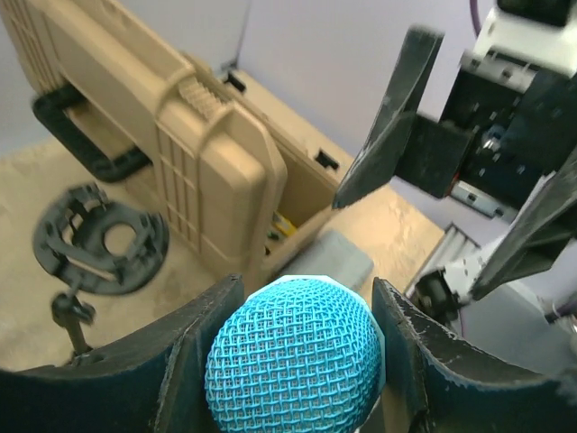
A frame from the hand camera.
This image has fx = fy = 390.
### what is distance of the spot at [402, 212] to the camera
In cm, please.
91.6cm

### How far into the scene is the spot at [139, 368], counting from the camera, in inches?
2.7in

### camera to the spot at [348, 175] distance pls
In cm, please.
21.7cm

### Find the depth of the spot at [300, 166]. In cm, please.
69.5cm

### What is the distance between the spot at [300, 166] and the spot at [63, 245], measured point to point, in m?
0.431m

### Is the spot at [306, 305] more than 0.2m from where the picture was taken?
no

